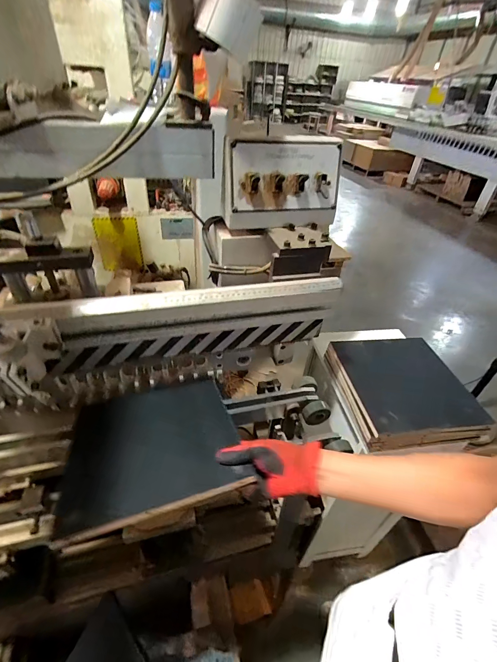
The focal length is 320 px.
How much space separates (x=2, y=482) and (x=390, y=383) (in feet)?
2.93

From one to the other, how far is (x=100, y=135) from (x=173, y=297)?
0.28 metres

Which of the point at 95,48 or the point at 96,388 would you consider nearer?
the point at 96,388

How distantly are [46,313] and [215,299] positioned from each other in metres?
0.27

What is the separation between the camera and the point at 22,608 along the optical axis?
0.73 meters

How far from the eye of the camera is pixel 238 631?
1.04 m

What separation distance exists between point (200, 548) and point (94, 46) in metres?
1.67

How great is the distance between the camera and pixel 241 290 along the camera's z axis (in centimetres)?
58.4

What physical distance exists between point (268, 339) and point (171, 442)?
0.954ft

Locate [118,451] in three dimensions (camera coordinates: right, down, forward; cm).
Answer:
(-25.7, 23.9, 63.1)

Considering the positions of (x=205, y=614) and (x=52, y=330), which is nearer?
(x=52, y=330)

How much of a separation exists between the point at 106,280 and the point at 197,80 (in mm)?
1144

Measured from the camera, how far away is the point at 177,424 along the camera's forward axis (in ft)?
2.16

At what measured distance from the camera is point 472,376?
2306mm

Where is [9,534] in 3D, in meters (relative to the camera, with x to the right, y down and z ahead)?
(-0.431, 0.367, 0.576)

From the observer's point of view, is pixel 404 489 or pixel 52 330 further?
pixel 52 330

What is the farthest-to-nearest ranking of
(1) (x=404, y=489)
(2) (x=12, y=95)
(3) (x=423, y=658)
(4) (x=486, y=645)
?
(2) (x=12, y=95) → (1) (x=404, y=489) → (3) (x=423, y=658) → (4) (x=486, y=645)

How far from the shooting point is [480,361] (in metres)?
2.39

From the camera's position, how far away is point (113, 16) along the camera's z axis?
1059 mm

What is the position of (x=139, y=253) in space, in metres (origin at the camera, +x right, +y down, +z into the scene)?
(-0.580, -0.413, 1.698)

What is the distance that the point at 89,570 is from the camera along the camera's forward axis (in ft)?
2.51

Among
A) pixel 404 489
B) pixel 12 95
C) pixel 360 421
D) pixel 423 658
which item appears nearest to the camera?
pixel 423 658

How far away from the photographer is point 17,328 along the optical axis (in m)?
0.49
